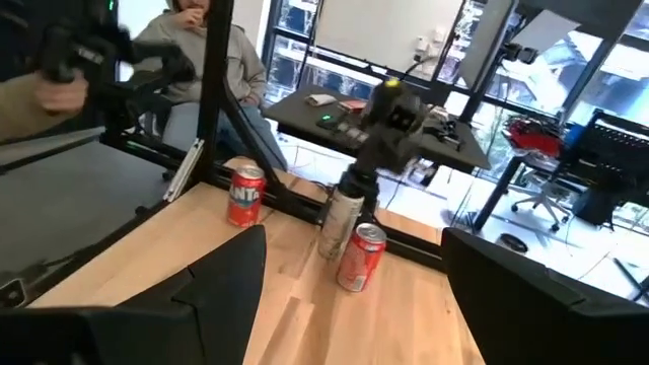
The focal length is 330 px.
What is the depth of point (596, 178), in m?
2.105
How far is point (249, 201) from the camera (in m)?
0.654
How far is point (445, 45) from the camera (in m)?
2.899
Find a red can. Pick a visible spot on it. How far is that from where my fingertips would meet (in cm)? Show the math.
Where the fingertips would meet: pixel (362, 238), depth ≈ 10.9 cm
Red can: pixel (366, 244), depth ≈ 56.4 cm
Forward = object depth - fingertip depth = 56.4 - 10.9 = 45.5 cm
Right of the fingertips ≈ 5.0 cm
Down from the fingertips ≈ 8.8 cm
Straight-line distance = sqrt(forward^2 + right^2 + down^2) = sqrt(45.5^2 + 5.0^2 + 8.8^2) = 46.6 cm
